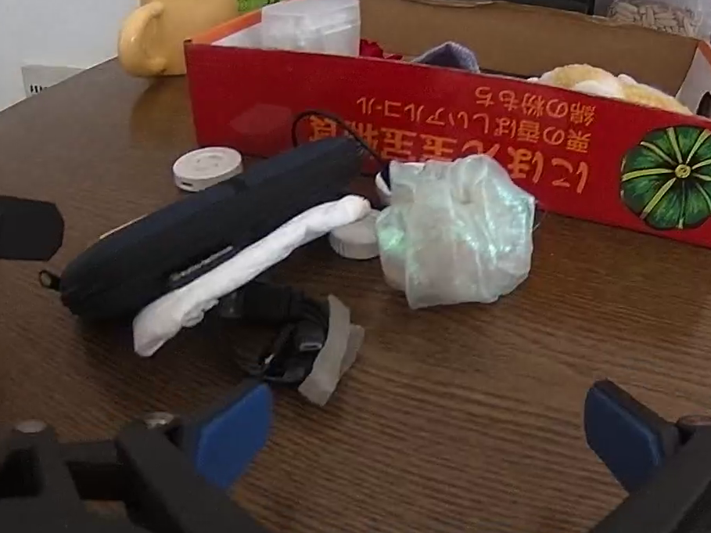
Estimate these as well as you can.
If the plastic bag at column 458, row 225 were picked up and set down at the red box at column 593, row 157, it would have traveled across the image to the right.
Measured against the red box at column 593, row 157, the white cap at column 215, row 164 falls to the left in the image.
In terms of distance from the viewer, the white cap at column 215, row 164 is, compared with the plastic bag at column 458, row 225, farther.
